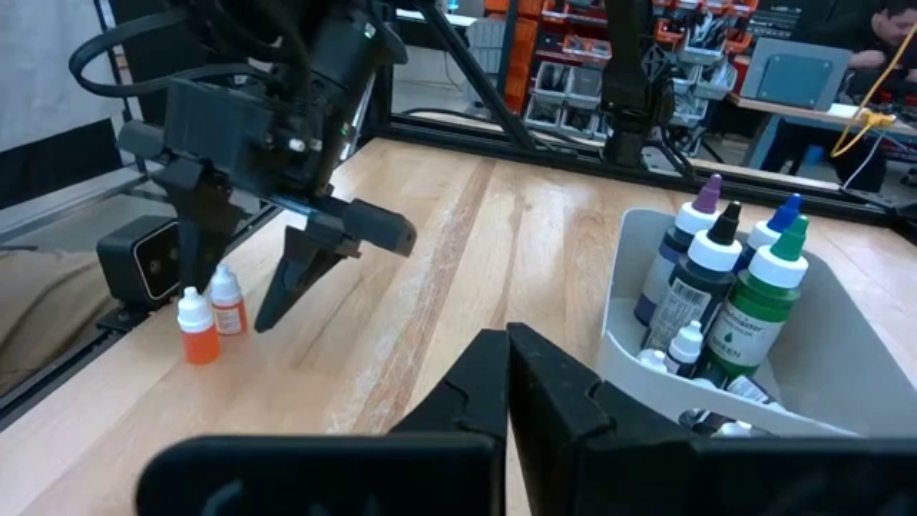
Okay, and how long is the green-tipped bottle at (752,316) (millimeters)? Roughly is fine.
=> It's 104 millimetres long.
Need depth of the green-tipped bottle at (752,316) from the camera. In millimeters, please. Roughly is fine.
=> Around 281 millimetres.
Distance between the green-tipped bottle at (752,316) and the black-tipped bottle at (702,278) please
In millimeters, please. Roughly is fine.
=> Roughly 37 millimetres in a straight line.
